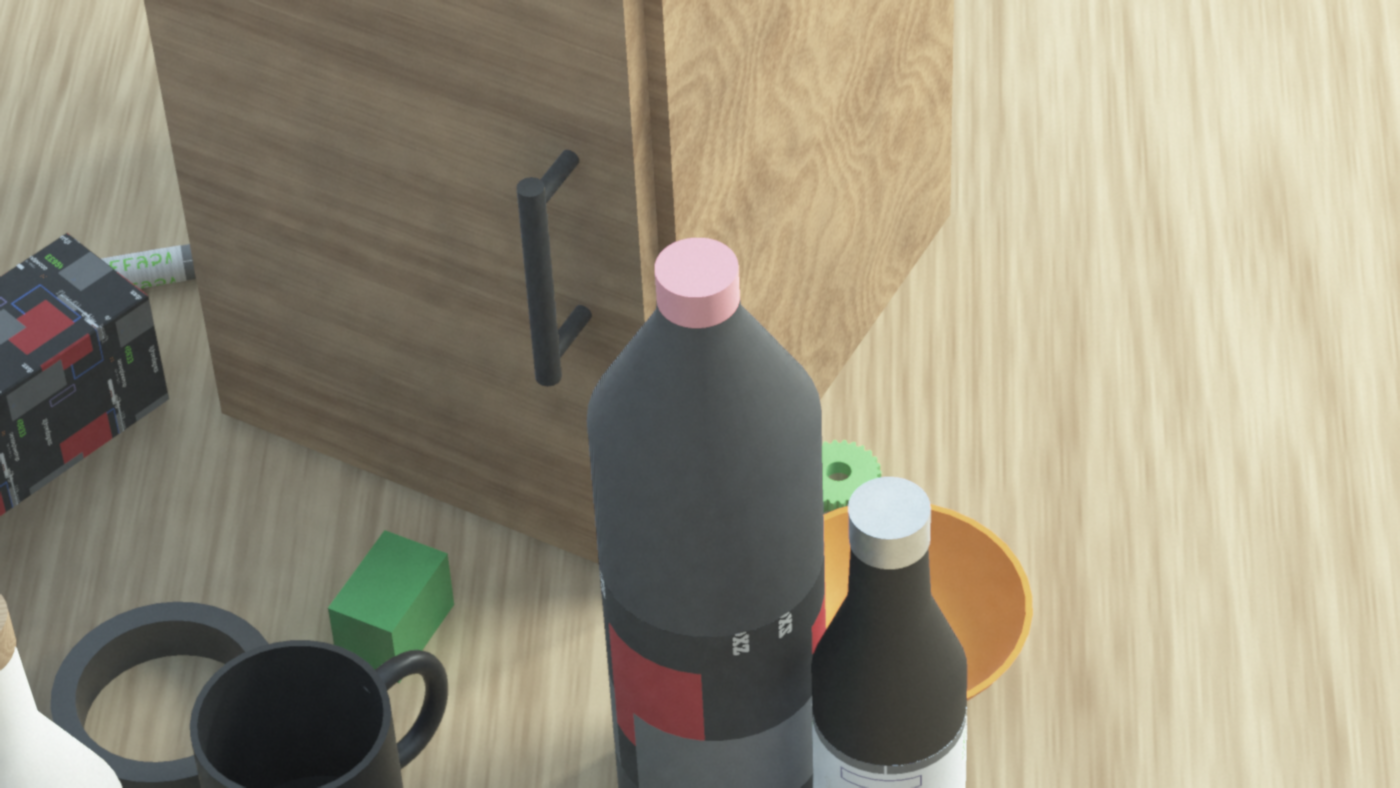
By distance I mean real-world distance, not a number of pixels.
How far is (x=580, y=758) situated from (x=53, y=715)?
222 millimetres

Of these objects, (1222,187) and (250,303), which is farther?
(1222,187)

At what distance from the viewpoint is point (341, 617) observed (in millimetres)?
1636

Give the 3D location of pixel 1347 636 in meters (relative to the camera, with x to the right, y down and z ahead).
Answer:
(0.278, 0.104, 1.650)

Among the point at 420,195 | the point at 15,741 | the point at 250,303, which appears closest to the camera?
the point at 15,741

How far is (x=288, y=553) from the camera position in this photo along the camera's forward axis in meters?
1.703

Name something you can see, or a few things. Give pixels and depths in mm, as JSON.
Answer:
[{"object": "block", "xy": [392, 600], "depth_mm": 1637}, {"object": "bottle", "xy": [889, 657], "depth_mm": 1436}]

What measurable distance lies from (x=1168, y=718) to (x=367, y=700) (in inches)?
13.37

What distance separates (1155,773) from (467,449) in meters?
0.330

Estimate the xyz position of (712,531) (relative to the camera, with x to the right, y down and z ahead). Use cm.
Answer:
(0.5, 5.1, 141.8)

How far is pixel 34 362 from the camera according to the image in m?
1.691

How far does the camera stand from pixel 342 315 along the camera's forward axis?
5.434 ft

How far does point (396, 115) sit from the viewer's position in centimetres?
154.2

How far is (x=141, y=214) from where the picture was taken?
1.853 m

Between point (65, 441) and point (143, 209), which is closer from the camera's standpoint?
point (65, 441)

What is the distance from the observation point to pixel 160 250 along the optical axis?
1812 millimetres

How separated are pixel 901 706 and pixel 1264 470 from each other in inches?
13.08

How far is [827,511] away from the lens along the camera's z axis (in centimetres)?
170.8
